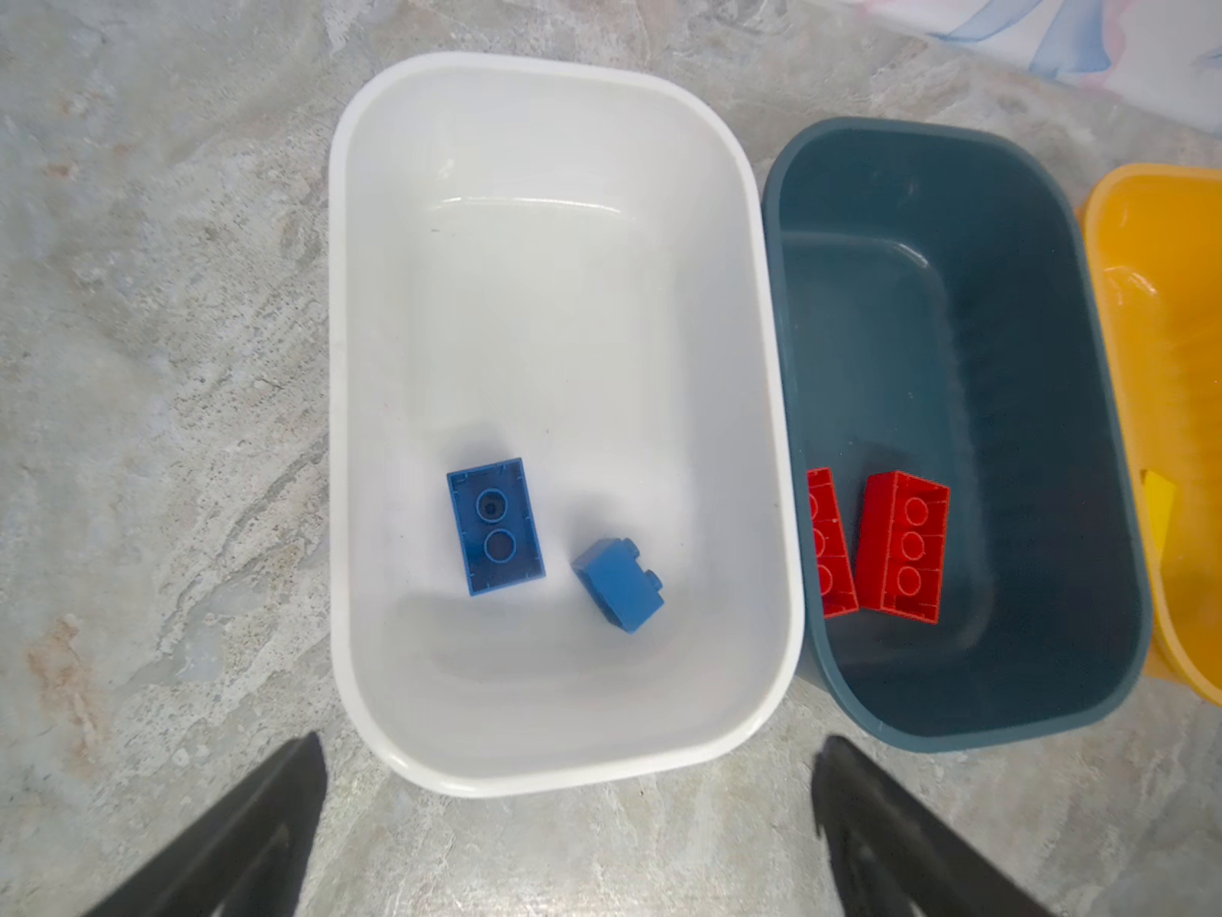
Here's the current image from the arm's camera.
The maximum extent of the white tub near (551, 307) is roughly 245 mm.
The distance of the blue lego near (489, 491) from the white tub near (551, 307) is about 94 mm.
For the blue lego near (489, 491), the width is 31 mm.
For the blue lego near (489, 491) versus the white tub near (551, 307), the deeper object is the white tub.
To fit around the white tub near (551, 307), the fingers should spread 162 mm.
